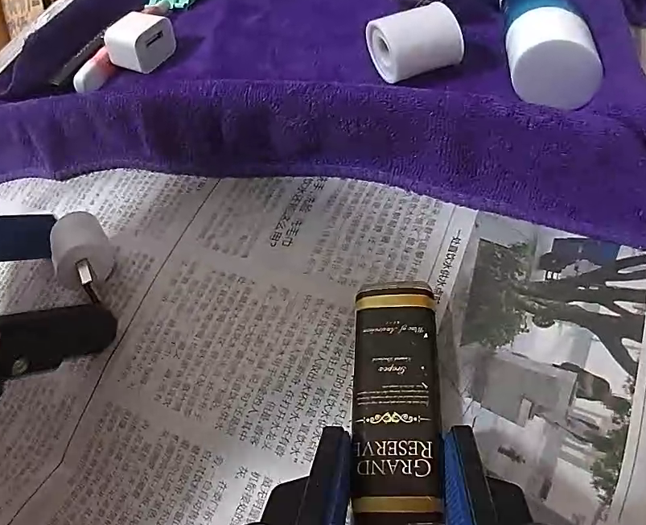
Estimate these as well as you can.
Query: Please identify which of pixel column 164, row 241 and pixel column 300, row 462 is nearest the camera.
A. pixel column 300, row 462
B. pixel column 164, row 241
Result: A. pixel column 300, row 462
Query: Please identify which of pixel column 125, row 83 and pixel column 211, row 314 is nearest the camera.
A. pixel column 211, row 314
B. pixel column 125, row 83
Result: A. pixel column 211, row 314
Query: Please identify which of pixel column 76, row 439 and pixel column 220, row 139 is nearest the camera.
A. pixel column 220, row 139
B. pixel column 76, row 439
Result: B. pixel column 76, row 439
